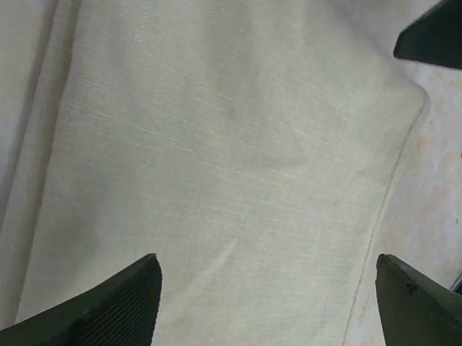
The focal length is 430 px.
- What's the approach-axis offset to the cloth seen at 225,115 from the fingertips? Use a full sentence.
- Along the tool axis, the cloth seen at 225,115 sits beyond the tool tip by 8.8 cm.
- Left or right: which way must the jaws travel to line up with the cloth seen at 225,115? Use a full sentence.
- The cloth seen at 225,115 is positioned to the gripper's left.
